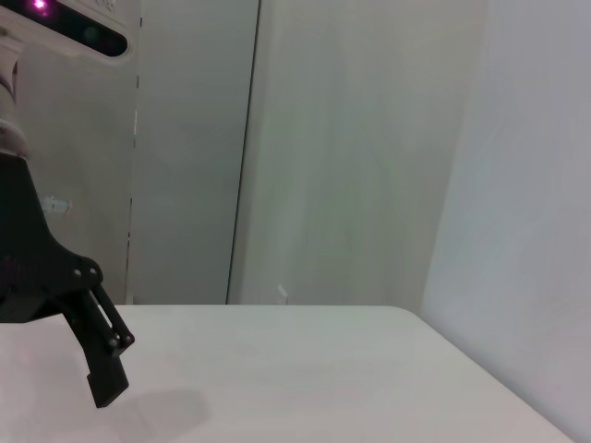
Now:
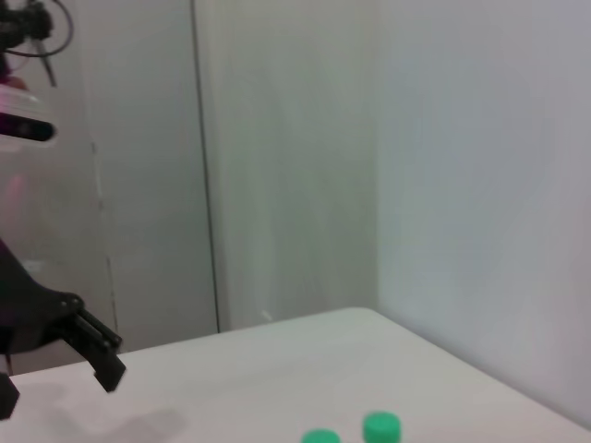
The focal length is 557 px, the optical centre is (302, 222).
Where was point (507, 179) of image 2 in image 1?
out of view
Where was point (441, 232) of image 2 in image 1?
[521, 244]
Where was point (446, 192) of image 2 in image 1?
[538, 200]
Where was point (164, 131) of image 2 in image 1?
[214, 77]
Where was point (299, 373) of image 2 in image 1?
[328, 371]
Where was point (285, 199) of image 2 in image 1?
[331, 173]
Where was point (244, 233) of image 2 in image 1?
[276, 200]
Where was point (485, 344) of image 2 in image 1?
[548, 383]
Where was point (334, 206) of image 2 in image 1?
[387, 191]
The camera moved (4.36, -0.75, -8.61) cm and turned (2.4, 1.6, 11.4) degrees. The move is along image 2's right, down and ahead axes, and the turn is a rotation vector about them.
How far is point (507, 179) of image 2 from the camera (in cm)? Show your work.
Same point in image 1: out of view, so can't triangulate
Estimated depth ≈ 56.4 cm
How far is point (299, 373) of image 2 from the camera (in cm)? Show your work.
Same point in image 1: (328, 371)
Lens distortion: small
Corrected for the turn = (328, 371) rotated by (-2.4, -1.6, -11.4) degrees = (344, 389)
Disparity in x = 344 - 299 = 45 px
Pixels from centre = 344 - 302 = 42 px
Depth = (focal length · move right - pixels from centre · move ahead) / disparity = (557 · 4.36 - 42 · (-8.61)) / 45 = (2428.52 - (-361.62)) / 45 = 2790.14 / 45 = 62.0 cm
